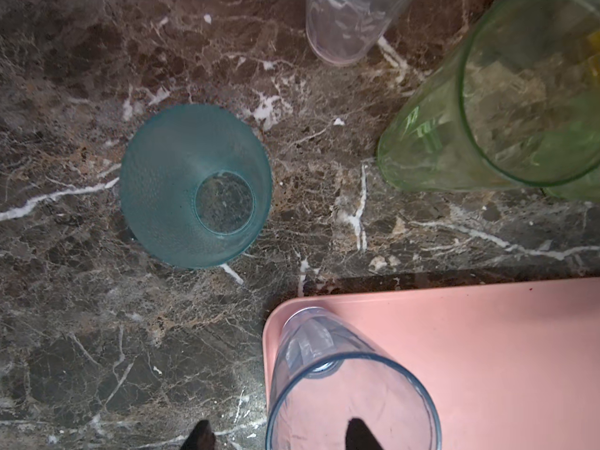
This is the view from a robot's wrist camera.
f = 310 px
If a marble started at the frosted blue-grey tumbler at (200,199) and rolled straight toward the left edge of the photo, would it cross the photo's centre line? No.
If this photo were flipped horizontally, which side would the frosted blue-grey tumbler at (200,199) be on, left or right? Right.
